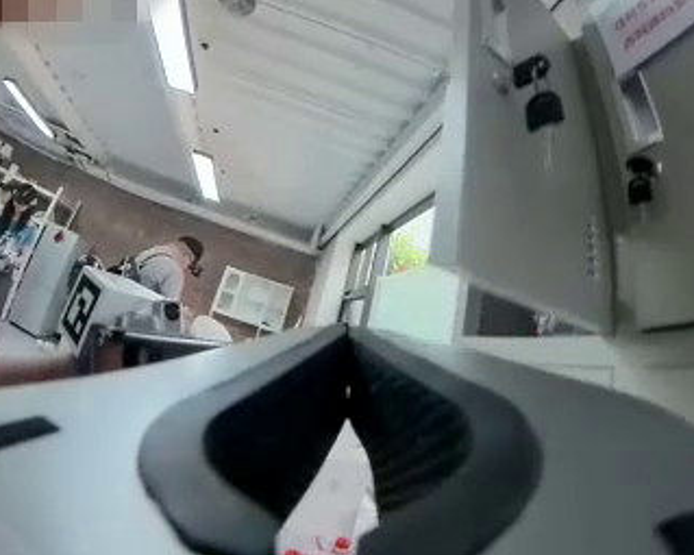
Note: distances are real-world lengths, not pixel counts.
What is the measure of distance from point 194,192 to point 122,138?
50.42 inches

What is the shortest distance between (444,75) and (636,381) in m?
1.946

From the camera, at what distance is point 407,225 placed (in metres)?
3.084

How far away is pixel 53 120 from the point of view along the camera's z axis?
10.962 ft

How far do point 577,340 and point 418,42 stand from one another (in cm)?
178.2

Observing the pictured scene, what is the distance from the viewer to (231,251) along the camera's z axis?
188.08 inches

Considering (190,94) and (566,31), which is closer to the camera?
(566,31)

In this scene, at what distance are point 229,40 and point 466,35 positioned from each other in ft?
7.247

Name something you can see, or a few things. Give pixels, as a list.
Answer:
- door (536, 159)

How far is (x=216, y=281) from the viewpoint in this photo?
185.12 inches

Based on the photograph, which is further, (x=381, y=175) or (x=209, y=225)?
(x=209, y=225)

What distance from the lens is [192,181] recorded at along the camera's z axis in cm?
437.4

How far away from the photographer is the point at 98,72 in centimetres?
234.0

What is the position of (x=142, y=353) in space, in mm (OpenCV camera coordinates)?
(-155, 66, 244)

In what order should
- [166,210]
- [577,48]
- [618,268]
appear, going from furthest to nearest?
[166,210], [577,48], [618,268]

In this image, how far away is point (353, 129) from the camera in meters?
2.414

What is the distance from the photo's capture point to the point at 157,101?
2.610 metres

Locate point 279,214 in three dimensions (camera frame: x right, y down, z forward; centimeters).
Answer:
(-101.5, -90.9, 485.3)
